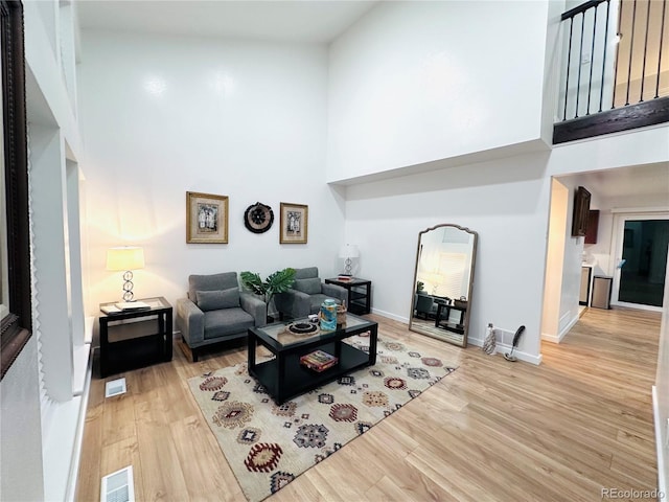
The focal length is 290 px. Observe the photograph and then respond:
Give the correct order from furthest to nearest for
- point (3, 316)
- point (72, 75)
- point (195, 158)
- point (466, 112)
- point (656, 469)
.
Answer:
point (195, 158)
point (466, 112)
point (72, 75)
point (656, 469)
point (3, 316)

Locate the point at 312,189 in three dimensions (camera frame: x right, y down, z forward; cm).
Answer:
(-39, -105, 493)

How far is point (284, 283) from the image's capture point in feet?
13.3

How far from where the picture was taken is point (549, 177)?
3.08 m

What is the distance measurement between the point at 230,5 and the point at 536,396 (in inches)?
205

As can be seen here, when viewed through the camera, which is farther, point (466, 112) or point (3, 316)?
point (466, 112)

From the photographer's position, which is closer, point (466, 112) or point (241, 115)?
point (466, 112)

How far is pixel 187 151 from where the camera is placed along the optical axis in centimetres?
373

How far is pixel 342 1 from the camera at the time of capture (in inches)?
151

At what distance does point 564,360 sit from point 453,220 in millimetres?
2058

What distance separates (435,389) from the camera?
2623 millimetres

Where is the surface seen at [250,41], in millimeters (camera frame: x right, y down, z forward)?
(-1204, -2998, 4098)

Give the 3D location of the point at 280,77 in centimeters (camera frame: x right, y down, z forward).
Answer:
(-83, -266, 441)

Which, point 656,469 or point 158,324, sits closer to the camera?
point 656,469

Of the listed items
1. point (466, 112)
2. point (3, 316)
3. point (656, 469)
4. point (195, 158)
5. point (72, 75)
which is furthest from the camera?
point (195, 158)

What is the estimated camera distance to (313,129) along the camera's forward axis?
4840 millimetres

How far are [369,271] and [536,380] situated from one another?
2775 mm

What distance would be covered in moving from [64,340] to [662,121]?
4864 mm

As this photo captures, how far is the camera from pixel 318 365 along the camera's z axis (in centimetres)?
268

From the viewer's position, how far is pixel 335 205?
5301 millimetres

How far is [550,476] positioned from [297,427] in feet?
5.30

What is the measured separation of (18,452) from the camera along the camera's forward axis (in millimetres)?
840

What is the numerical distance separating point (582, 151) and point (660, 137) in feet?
1.68
